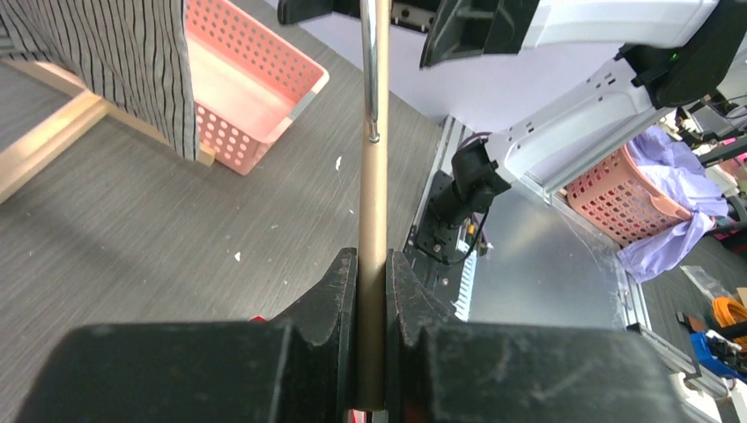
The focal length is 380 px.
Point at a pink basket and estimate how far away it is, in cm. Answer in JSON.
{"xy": [616, 198], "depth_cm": 84.1}
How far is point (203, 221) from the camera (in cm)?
44.6
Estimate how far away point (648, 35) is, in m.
0.38
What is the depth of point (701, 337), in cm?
239.4
